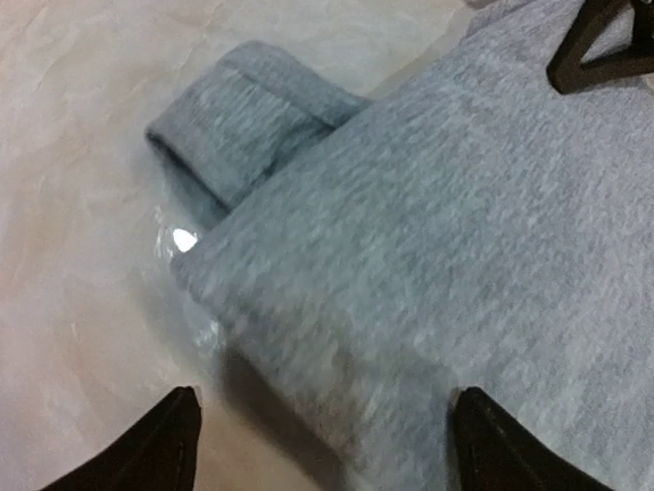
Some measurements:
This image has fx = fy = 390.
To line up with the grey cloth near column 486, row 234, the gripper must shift right.
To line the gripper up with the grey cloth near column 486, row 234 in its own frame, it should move 51 millimeters right and 31 millimeters up.
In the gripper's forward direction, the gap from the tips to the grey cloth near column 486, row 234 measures 41 millimeters.
